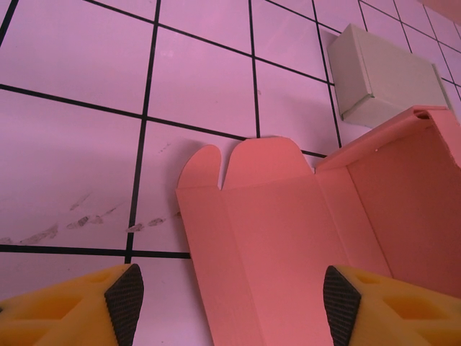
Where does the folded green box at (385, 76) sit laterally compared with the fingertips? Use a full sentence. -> The lateral shift required before the jaws line up with the folded green box at (385, 76) is 169mm right.
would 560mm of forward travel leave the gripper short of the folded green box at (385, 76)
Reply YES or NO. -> NO
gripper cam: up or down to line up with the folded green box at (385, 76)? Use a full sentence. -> In the camera picture, the jaws need to travel toward the folded green box at (385, 76) by going up.
